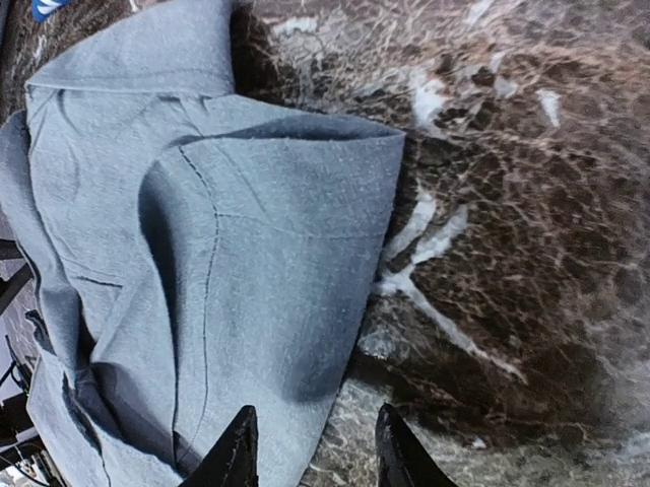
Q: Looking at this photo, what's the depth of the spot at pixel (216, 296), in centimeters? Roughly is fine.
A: 12 cm
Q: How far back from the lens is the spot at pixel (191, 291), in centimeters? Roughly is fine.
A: 13 cm
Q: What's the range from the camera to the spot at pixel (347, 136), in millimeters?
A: 86 mm
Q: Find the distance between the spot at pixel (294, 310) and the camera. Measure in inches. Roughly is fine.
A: 4 in
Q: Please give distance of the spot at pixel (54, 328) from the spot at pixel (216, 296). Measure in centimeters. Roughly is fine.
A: 14 cm
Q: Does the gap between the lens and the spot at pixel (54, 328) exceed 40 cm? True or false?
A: false
